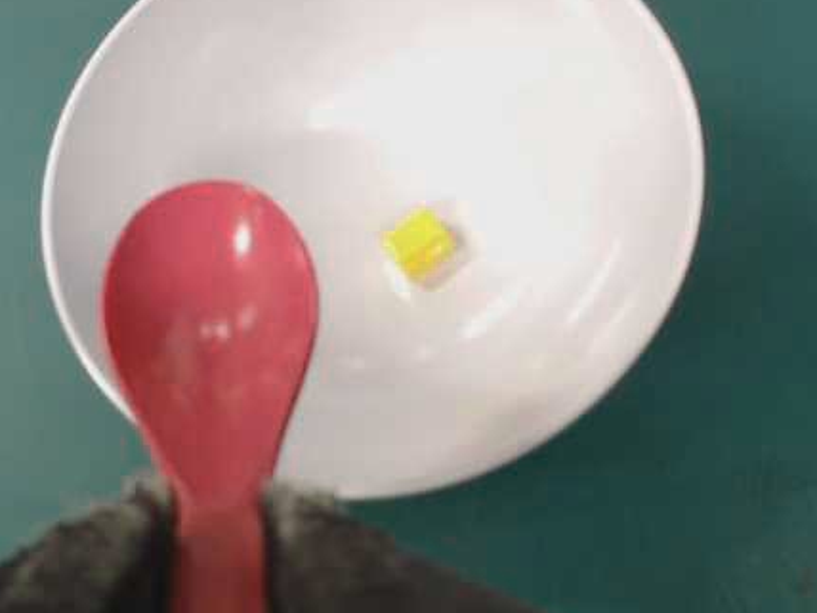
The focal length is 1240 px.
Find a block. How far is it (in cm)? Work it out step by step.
Location: (418, 245)
Endpoints: (401, 223), (440, 268)
Apparent size = sqrt((440 - 401)^2 + (268 - 223)^2) = 60 px
Real size: about 1.6 cm
Depth = focal length * real size / apparent size = 1240 * 1.6 / 60 = 33.1 cm
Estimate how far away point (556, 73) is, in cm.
30.8
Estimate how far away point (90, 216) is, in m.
0.31
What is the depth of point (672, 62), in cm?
27.5
